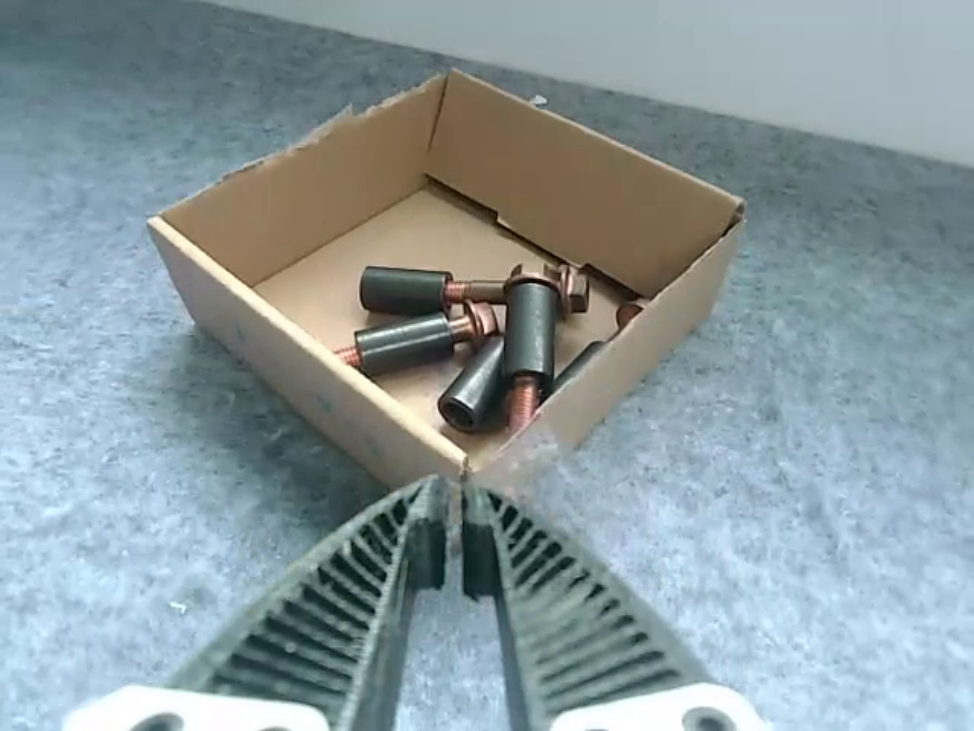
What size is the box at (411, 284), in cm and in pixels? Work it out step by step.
Actual size ≈ 15.4 cm
Edges: (292, 403), (574, 124)
Size in the image = √((574 − 292)² + (403 − 124)²) = 397 px
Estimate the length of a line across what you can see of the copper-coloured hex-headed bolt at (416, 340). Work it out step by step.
Actual size ≈ 1.6 cm
Edges: (412, 320), (422, 363)
Size in the image = √((422 − 412)² + (363 − 320)²) = 44 px
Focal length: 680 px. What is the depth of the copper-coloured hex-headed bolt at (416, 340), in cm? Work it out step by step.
Depth = focal length × actual size ÷ size in the image = 680 × 1.6 ÷ 44 = 24.7 cm
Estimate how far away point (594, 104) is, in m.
0.40
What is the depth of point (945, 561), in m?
0.22
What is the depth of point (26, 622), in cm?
19.7
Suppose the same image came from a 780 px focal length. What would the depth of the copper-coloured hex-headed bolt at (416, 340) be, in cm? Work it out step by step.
Depth = focal length × actual size ÷ size in the image = 780 × 1.6 ÷ 44 = 28.4 cm
